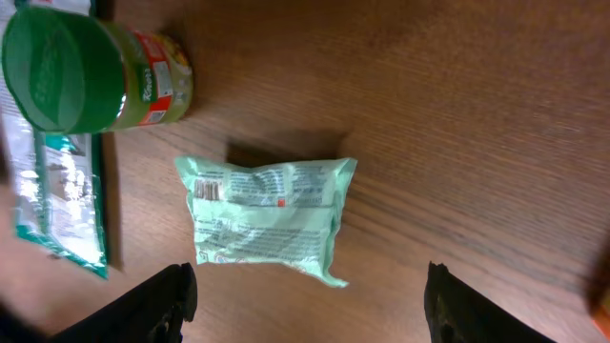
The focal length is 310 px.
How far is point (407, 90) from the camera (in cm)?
17.7
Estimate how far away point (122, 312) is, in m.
0.064
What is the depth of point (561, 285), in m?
0.170
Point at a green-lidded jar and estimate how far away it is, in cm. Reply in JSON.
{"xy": [98, 76], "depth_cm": 15.9}
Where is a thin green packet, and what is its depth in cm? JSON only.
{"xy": [265, 209], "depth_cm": 19.1}
